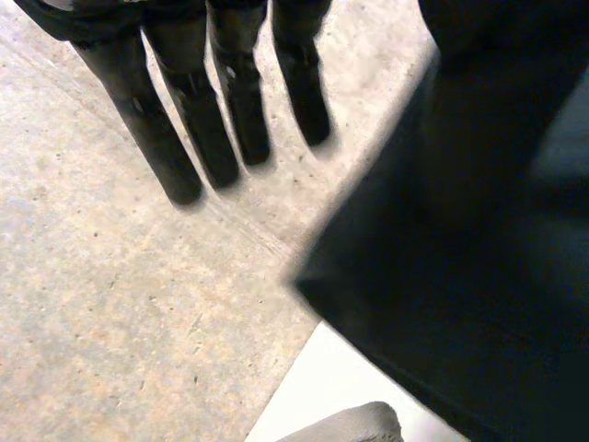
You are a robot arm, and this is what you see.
- From where this photo was taken, how far away is the surface at x=110, y=187?
- 484 mm
- How far away from the viewer does the surface at x=259, y=44 sit?
- 588 mm
- In this picture, how far from the camera is the surface at x=96, y=97?
- 501 mm
- In this picture, how far from the camera is the surface at x=214, y=287?
- 498 mm
- Has the surface at x=248, y=359 got more than 200 mm of space between it and the camera?
- yes
- Estimate the camera's range to the surface at x=75, y=172.
- 475 mm
- What depth does the camera see the surface at x=248, y=406 at?
- 481 mm
